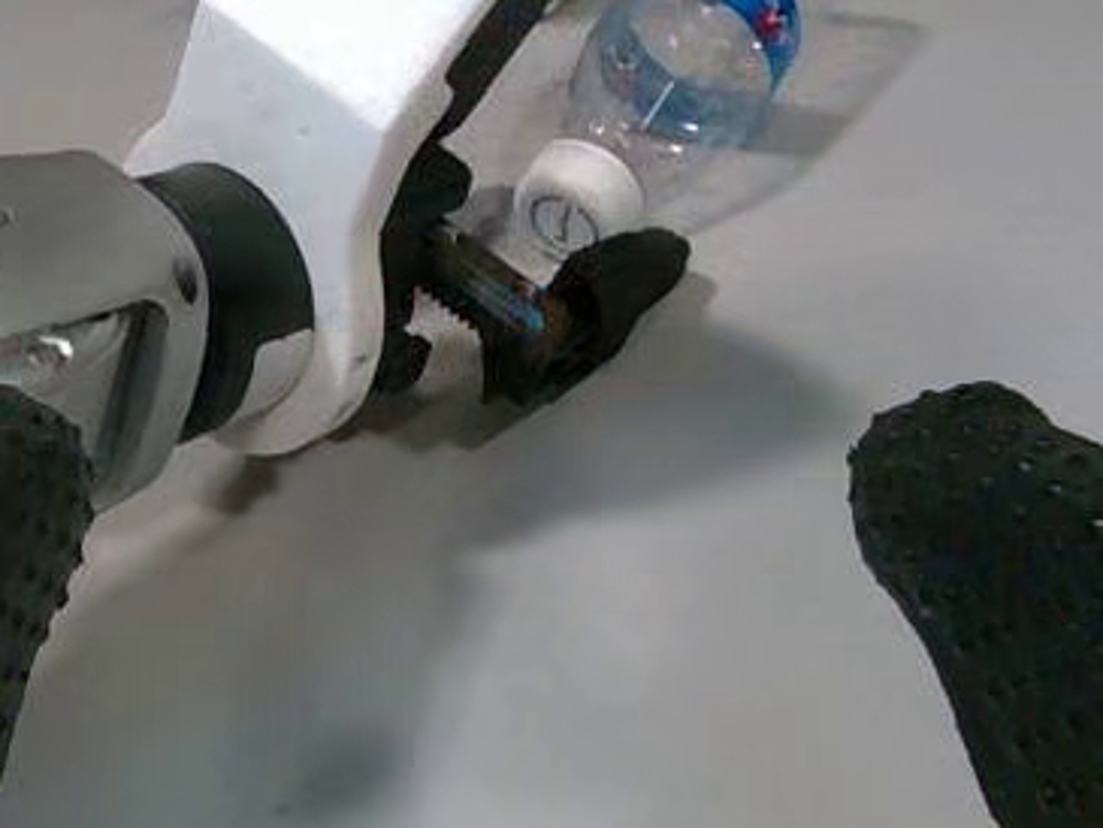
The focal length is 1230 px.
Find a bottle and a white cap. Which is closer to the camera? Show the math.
Bottle: pixel (681, 74), depth ≈ 33.0 cm
White cap: pixel (578, 194), depth ≈ 29.1 cm
Comparison: 29.1 < 33.0
Closer: white cap
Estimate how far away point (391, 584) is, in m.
0.238
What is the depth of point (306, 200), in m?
0.221
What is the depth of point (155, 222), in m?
0.200
